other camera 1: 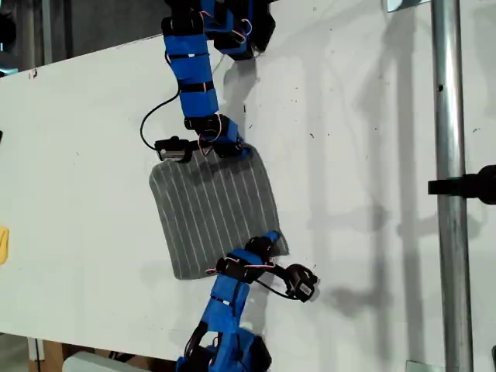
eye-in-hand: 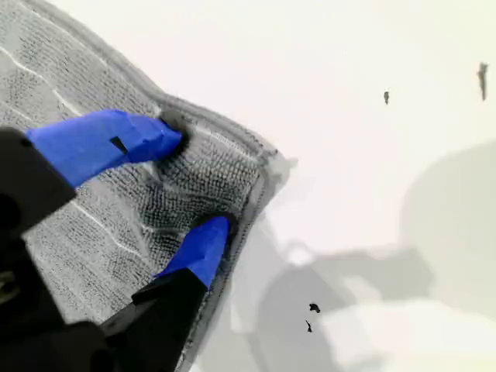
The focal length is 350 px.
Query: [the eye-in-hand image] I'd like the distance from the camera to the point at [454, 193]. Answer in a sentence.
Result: In camera coordinates, the point at [454, 193] has a depth of 9.4 cm.
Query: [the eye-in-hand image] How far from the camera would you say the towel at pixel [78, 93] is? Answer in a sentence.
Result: The camera depth at the towel at pixel [78, 93] is 14.2 cm.
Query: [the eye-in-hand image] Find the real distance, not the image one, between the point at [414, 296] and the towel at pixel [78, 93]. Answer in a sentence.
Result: From the point at [414, 296] to the towel at pixel [78, 93] it is 14.3 cm.
